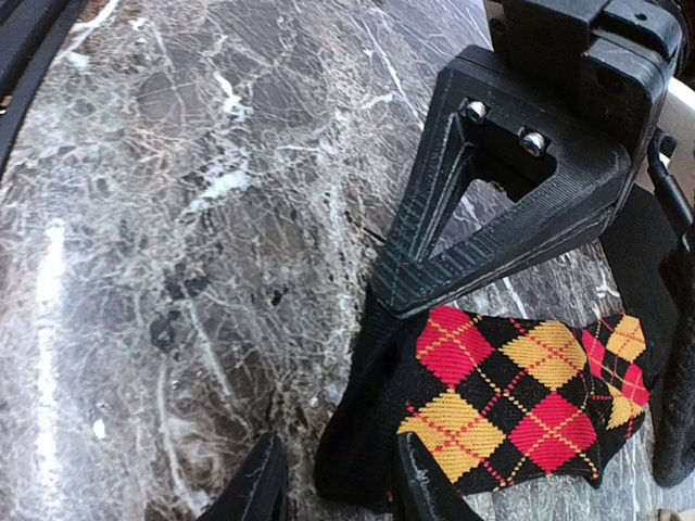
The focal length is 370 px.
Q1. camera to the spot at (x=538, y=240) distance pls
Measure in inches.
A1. 3.5

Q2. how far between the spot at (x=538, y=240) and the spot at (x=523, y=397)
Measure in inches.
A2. 3.5

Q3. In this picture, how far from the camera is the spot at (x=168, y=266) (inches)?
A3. 4.2

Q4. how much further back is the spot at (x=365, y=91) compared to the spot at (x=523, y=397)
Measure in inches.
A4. 2.1

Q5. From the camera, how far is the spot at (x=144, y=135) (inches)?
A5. 4.7

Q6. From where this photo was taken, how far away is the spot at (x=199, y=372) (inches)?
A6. 3.8

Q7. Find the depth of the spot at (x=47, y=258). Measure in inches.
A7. 3.4

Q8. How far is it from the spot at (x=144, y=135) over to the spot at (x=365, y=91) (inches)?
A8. 4.9

